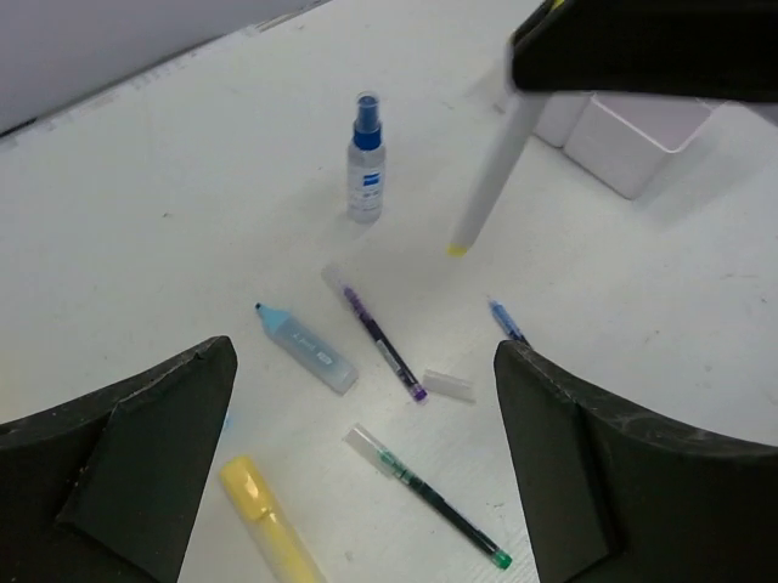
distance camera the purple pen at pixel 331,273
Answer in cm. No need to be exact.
Roughly 42 centimeters.
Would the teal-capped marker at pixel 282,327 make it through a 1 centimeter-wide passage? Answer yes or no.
no
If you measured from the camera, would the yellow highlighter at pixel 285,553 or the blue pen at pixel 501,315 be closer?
Should be the yellow highlighter.
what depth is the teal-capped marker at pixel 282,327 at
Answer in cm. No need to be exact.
38 centimeters, roughly.
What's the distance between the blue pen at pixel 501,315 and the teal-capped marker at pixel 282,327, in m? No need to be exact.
approx 0.18 meters
